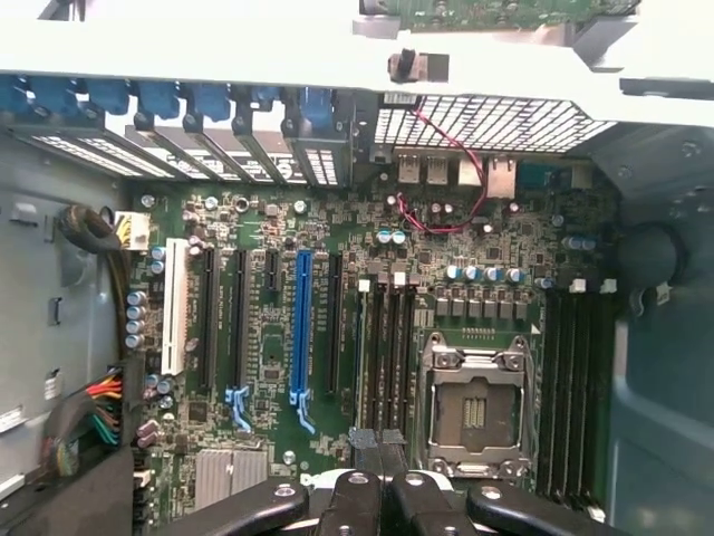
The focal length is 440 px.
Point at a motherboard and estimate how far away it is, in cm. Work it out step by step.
Position in the image: (298, 317)
Edge pixels: (141, 354), (546, 326)
Apparent size = √((546 − 141)² + (354 − 326)²) = 406 px
True size ≈ 26.8 cm
Distance = focal length × true size ÷ apparent size = 440 × 26.8 ÷ 406 = 29.0 cm
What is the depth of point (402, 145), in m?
0.255
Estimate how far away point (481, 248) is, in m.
0.291
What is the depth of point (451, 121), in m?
0.210
